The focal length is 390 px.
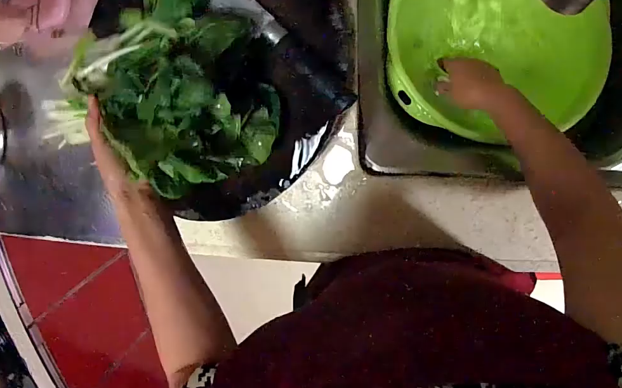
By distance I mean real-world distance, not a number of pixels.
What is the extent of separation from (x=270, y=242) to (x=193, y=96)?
24.8cm

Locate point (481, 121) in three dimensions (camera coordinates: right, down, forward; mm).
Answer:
(226, -102, 482)

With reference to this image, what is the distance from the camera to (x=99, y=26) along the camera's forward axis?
0.419 meters

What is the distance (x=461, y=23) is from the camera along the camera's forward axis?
48.6cm

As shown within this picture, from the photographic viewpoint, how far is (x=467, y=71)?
46.1 centimetres

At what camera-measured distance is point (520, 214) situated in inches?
16.15

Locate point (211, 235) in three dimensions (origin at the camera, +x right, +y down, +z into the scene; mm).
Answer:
(-142, 57, 539)

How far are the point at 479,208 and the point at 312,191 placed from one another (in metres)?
0.201

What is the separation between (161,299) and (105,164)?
0.149 metres

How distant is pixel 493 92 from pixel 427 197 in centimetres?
15.5

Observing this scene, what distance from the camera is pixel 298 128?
415mm

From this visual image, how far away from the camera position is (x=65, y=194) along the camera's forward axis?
60.7cm

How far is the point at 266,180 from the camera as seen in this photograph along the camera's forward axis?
437mm

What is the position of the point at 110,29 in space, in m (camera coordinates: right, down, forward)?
(-0.250, -0.202, 0.400)

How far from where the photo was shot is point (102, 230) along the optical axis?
2.025 ft

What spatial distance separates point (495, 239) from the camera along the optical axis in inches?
16.51
